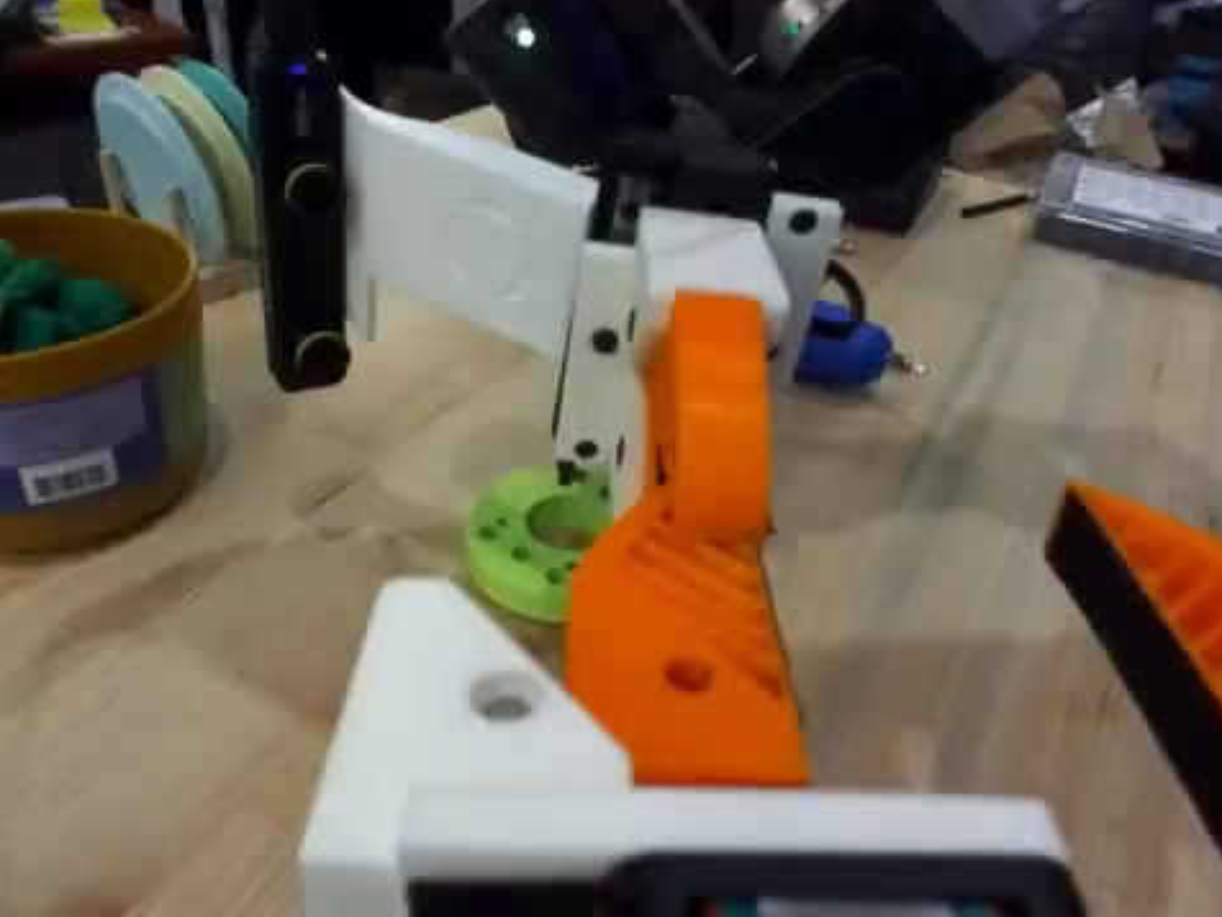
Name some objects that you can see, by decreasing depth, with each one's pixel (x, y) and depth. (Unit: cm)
- pastel plate: [222, 152]; 53.6 cm
- pastel plate: [134, 124]; 52.7 cm
- green ring: [527, 576]; 37.8 cm

